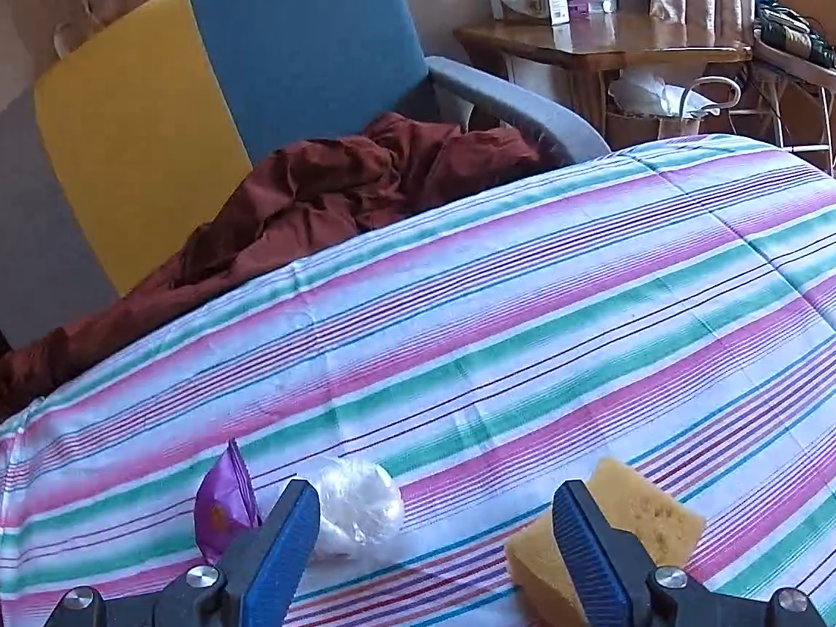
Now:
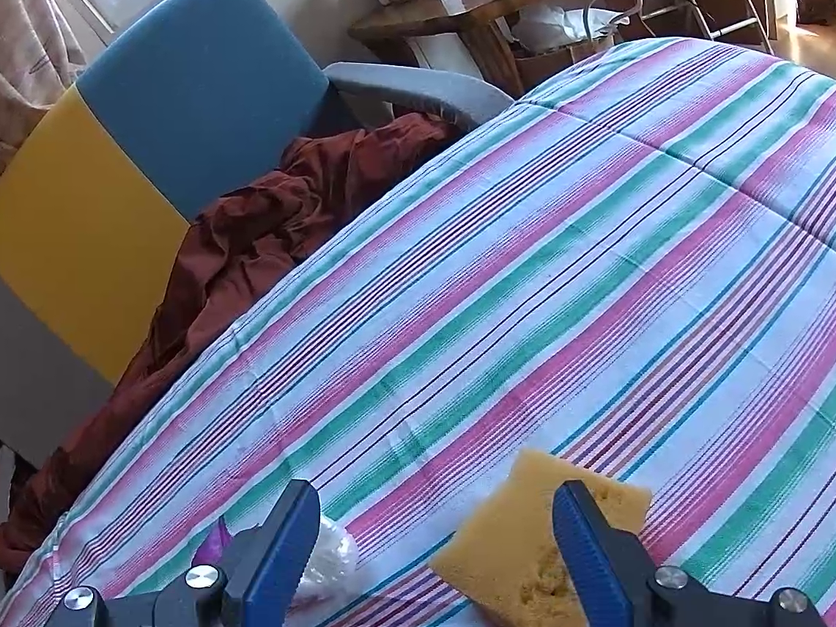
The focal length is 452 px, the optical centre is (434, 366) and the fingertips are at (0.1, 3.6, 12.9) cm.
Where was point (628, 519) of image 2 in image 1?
[686, 541]
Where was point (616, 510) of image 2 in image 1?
[678, 530]
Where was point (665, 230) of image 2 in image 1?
[738, 309]
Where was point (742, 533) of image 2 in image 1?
[762, 576]
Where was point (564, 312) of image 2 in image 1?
[642, 351]
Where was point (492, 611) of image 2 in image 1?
[541, 603]
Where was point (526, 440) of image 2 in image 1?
[593, 452]
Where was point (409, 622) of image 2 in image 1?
[440, 602]
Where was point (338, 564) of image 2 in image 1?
[383, 526]
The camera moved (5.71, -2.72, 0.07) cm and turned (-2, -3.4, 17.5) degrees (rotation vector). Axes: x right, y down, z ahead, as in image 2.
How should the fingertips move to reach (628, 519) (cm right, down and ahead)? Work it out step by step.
Same point in image 1: (686, 541)
Lens distortion: too large to triangulate
Depth: about 15.1 cm
Right of the camera: about 7.2 cm
Down from the camera: about 5.7 cm
From the fingertips = (right, down, depth) - fingertips = (7.2, 5.7, 15.1) - (0.1, 3.6, 12.9) = (7.1, 2.1, 2.2) cm
Between the fingers? no
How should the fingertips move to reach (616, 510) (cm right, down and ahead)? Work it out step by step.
Same point in image 1: (678, 530)
Lens distortion: too large to triangulate
Depth: about 15.4 cm
Right of the camera: about 6.8 cm
Down from the camera: about 5.4 cm
From the fingertips = (right, down, depth) - fingertips = (6.8, 5.4, 15.4) - (0.1, 3.6, 12.9) = (6.7, 1.8, 2.5) cm
Between the fingers? no
